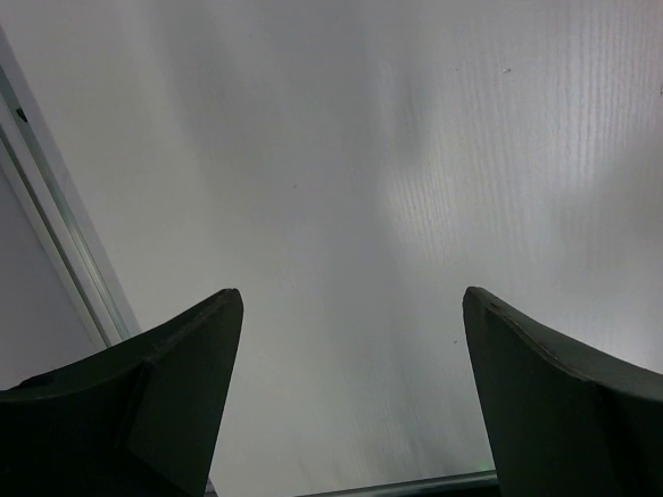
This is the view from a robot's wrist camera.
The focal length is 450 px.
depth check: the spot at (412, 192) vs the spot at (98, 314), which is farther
the spot at (98, 314)

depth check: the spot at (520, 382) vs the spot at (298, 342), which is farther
the spot at (298, 342)

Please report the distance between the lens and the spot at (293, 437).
roughly 35.3 centimetres

